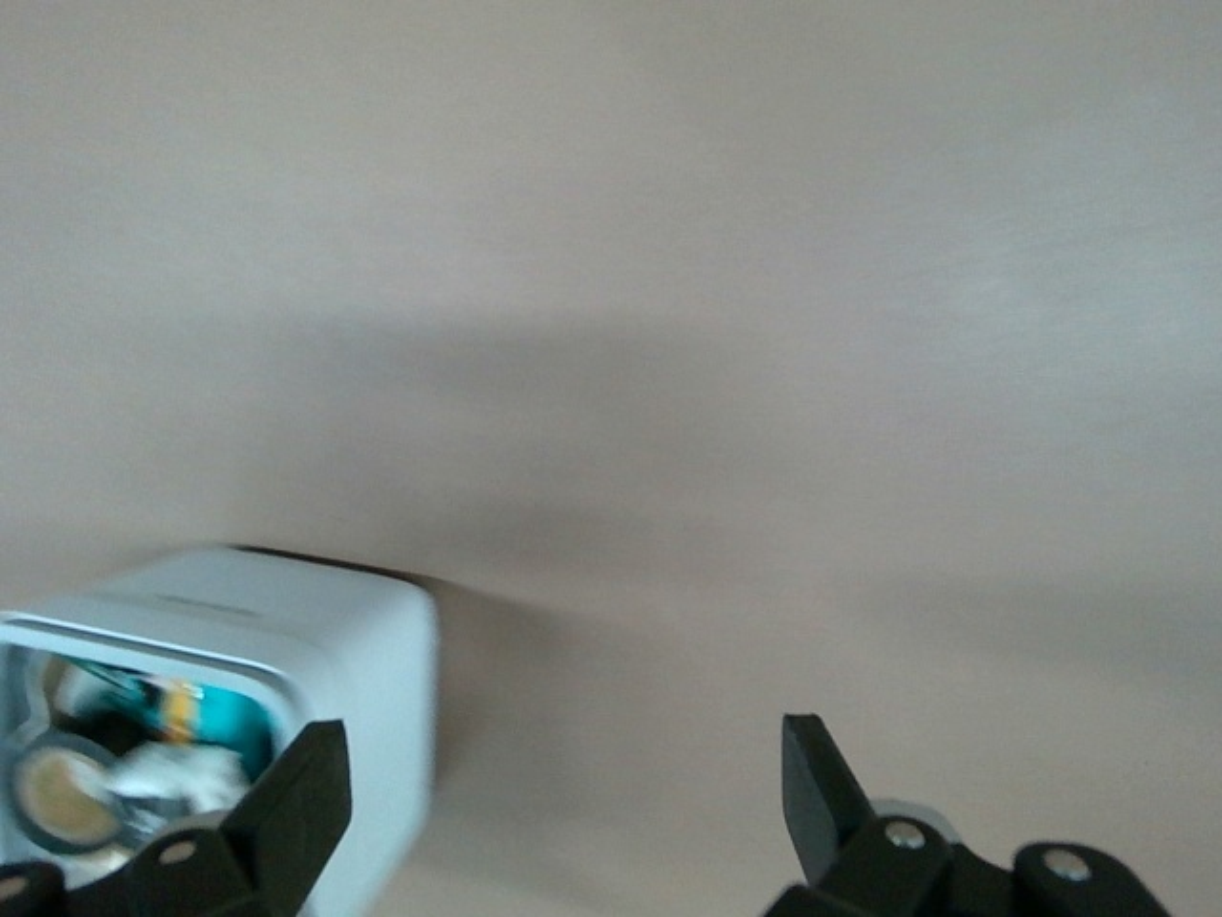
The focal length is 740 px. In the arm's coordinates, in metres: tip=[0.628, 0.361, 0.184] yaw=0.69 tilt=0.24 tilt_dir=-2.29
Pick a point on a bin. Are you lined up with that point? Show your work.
Bin: at (354, 669)
Going straight down, the gripper lands at: (683, 529)
Gap right in the image ≈ -0.120 m
Gap up in the image ≈ -0.041 m
Image right, in the arm's axes = (cos(yaw), sin(yaw)) = (cos(0.69), sin(0.69)) = (0.771, 0.637)
Image up, in the arm's axes = (-sin(yaw), cos(yaw)) = (-0.637, 0.771)
Move = gap right × image right + gap up × image up = -0.120 × (0.771, 0.637) + (-0.041) × (-0.637, 0.771) = (-0.066, -0.108) m
New position = tip + move = (0.628, 0.361) + (-0.066, -0.108) = (0.562, 0.253) m
Distance to move = √((-0.066)² + (-0.108)²) = 0.127 m
Lined up (within 0.02 m)? 0.127 ≥ 0.02, so no
